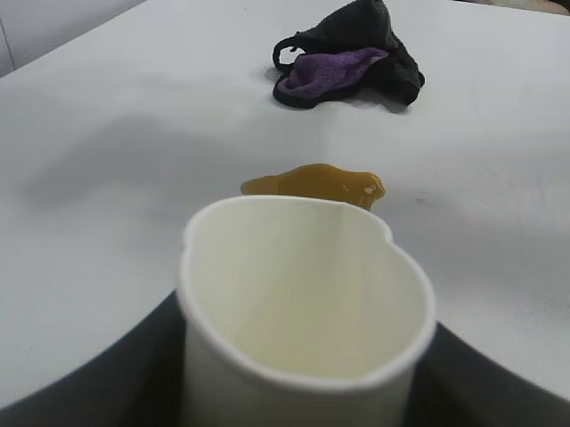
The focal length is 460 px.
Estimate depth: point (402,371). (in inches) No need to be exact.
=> Roughly 4 inches from the viewpoint.
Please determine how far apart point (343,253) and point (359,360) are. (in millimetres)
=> approx 30 millimetres
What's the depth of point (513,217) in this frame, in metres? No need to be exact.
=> That's 0.26 metres.
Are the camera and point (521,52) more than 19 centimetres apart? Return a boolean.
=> True
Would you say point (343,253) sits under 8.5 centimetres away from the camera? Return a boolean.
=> False
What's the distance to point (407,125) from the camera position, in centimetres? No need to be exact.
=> About 33 centimetres from the camera.
